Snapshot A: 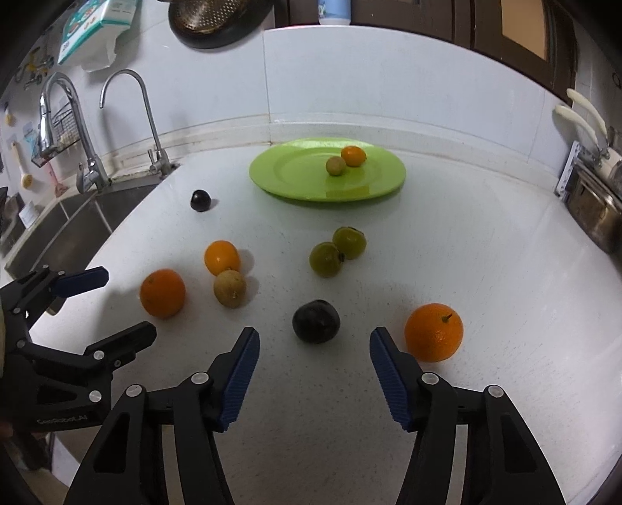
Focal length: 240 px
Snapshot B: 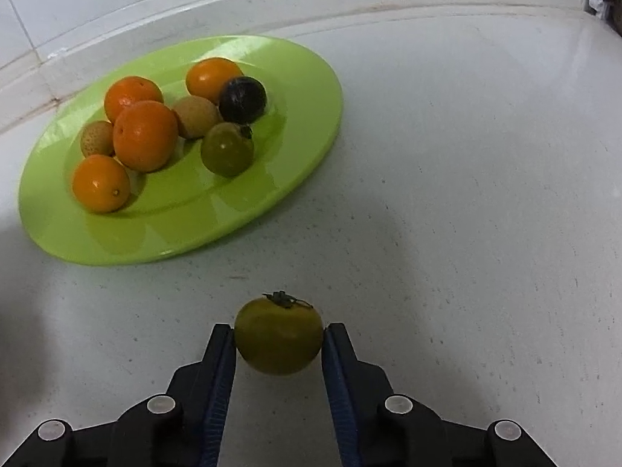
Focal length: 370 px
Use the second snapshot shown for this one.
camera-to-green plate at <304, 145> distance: 7 inches
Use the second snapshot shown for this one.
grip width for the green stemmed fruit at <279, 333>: 1 inch
